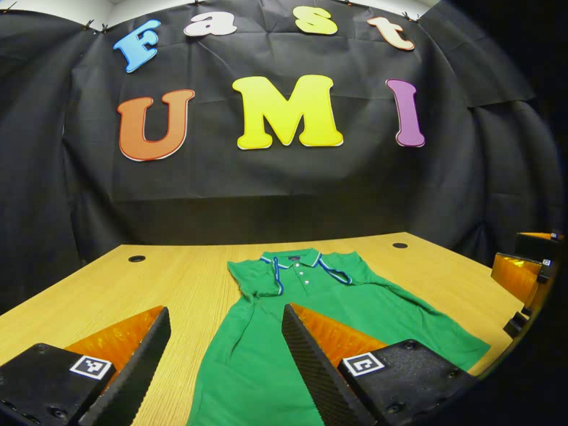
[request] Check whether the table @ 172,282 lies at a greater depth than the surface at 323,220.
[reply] no
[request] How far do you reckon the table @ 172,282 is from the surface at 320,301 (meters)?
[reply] I'd say 0.299 m.
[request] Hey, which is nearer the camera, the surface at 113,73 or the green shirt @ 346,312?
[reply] Looks like the green shirt @ 346,312.
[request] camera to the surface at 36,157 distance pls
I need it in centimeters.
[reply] That's 41.0 cm.
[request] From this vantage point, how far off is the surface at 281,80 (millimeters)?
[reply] It's 675 mm away.
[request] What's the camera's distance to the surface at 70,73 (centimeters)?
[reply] I'd say 46.8 cm.
